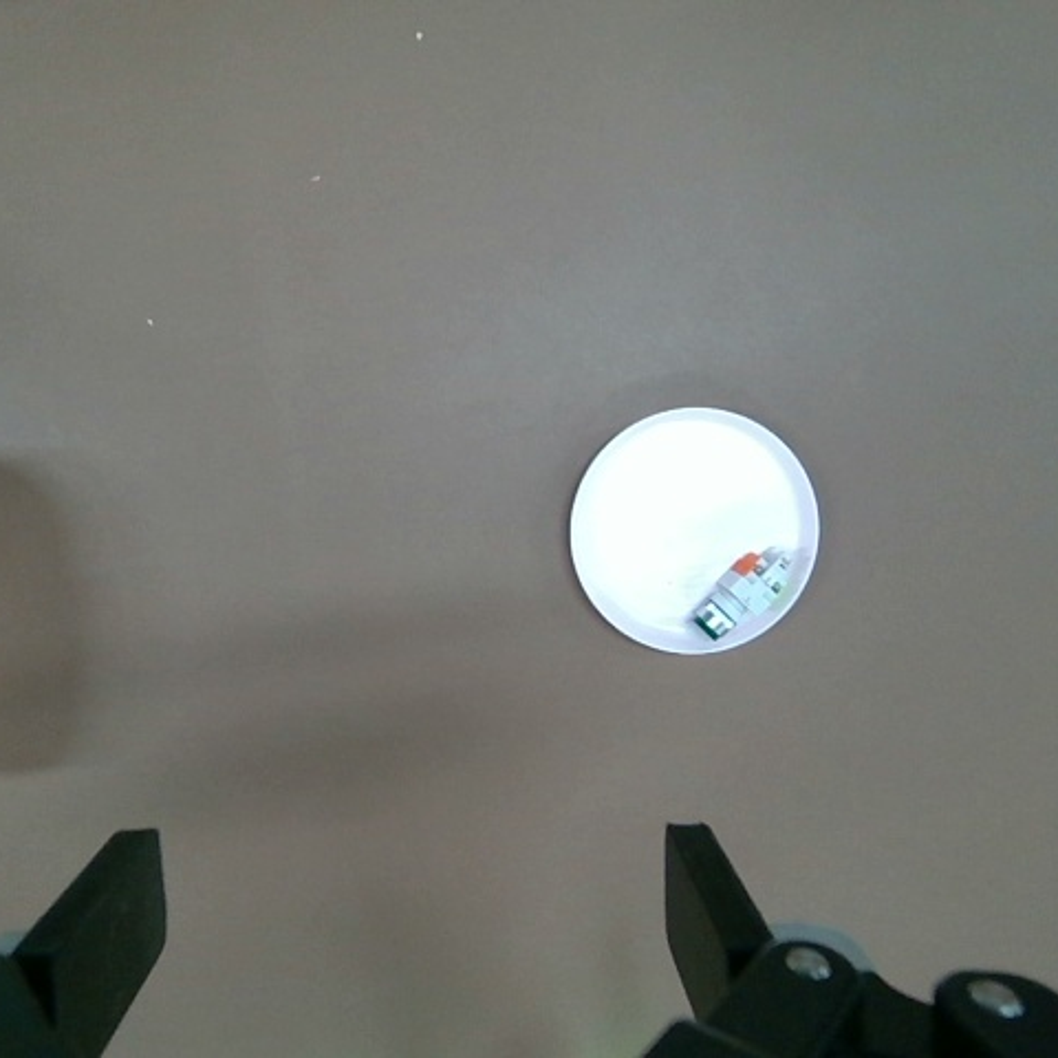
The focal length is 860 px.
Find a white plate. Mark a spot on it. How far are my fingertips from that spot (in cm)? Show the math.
Where the fingertips would meet: pixel (413, 843), depth: about 16.4 cm
White plate: pixel (693, 490), depth: about 64.4 cm
Ahead = object depth - fingertip depth = 64.4 - 16.4 = 48.0 cm
Right of the fingertips: about 17.9 cm
Down from the fingertips: about -9.2 cm
Distance = sqrt(ahead^2 + right^2 + down^2) = sqrt(48.0^2 + 17.9^2 + (-9.2)^2) = 52.0 cm
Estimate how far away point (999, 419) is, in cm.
63.8
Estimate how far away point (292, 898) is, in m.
0.692
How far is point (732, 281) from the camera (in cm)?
63.7
